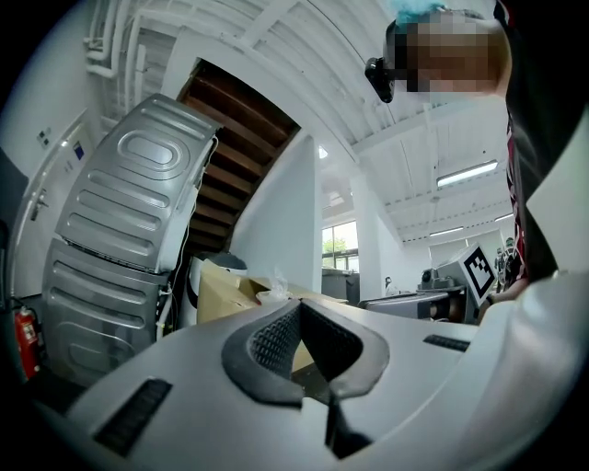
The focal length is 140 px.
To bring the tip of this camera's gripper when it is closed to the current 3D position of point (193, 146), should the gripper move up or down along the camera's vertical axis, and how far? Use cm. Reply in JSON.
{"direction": "up", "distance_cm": 47.6}

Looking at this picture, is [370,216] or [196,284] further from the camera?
[370,216]

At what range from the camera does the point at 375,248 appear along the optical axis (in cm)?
141.7

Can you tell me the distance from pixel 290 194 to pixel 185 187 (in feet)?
3.187

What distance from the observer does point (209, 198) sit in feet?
5.106

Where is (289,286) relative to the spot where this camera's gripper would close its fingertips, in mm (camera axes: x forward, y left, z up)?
(734, 49, -288)

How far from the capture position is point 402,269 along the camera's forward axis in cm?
454.7

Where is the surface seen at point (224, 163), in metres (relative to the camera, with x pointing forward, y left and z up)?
(1.407, 0.830, 0.805)

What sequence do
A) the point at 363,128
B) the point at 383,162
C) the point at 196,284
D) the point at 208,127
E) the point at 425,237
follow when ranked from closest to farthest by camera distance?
the point at 208,127 < the point at 196,284 < the point at 363,128 < the point at 383,162 < the point at 425,237

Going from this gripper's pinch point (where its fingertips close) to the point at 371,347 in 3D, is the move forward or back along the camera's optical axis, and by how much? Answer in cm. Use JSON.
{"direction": "back", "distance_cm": 6.0}

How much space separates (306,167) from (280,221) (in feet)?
1.938

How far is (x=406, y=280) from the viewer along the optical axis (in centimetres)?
428.9

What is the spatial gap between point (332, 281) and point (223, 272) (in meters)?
0.937

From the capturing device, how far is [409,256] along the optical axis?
4.461 meters

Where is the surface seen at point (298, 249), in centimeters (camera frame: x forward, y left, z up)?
(104.4, -2.0, -12.9)

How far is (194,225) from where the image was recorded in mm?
1720

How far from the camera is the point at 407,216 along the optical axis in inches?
127.08

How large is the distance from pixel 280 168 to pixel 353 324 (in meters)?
1.907

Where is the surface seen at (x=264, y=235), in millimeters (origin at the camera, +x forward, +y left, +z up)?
(1493, 342, -25)

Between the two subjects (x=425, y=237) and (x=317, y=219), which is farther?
(x=425, y=237)

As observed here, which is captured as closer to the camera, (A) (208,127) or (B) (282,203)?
(A) (208,127)

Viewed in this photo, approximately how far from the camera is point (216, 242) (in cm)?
209.3

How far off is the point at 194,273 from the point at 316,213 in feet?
3.685

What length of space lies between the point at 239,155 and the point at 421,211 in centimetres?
415.7

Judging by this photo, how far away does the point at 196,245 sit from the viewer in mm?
1925

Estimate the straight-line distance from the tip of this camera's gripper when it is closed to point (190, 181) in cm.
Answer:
72.6

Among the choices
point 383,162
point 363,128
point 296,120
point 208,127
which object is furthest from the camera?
point 383,162
